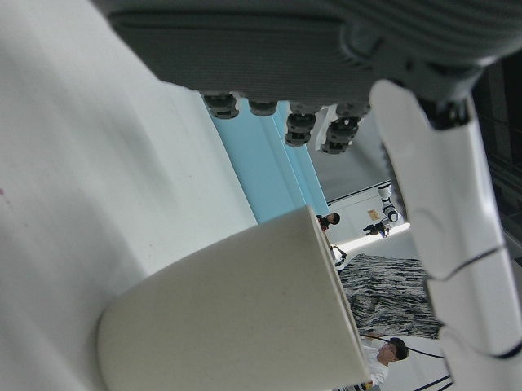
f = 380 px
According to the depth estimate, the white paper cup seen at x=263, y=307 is 141 mm from the camera.
